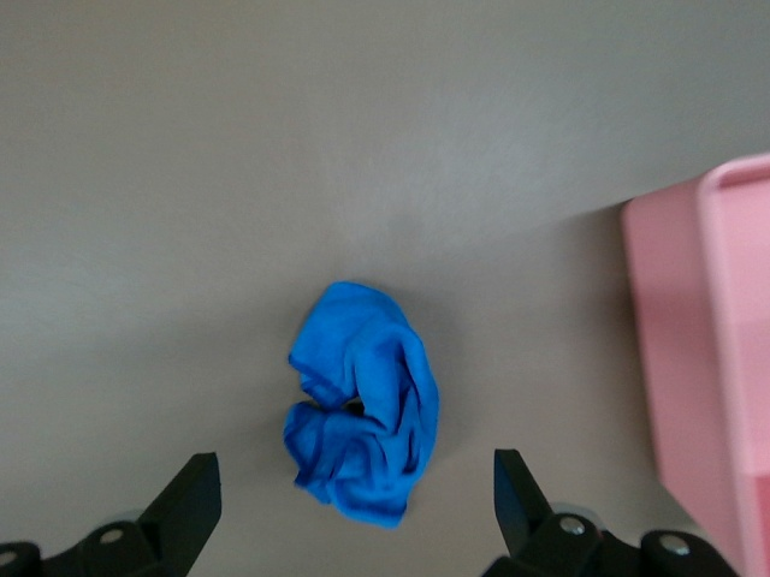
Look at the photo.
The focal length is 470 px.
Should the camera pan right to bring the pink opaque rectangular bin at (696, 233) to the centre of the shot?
Yes.
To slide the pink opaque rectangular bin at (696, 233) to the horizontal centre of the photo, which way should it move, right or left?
Left.
